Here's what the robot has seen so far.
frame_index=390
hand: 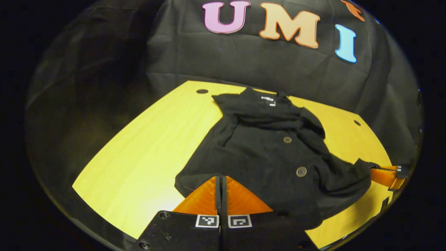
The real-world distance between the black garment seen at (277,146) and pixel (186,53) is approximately 32 in.
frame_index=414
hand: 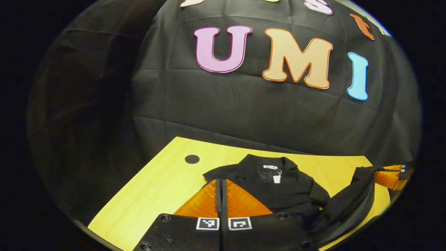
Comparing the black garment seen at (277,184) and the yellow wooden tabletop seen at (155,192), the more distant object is the black garment.
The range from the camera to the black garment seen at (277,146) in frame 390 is 11 in.
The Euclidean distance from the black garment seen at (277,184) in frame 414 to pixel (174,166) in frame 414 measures 13 in.
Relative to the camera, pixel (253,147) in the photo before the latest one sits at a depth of 11 in.
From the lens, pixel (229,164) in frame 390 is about 10 in away.
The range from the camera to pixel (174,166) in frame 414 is 15 in.
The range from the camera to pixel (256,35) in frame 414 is 18 in.
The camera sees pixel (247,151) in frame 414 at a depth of 20 in.
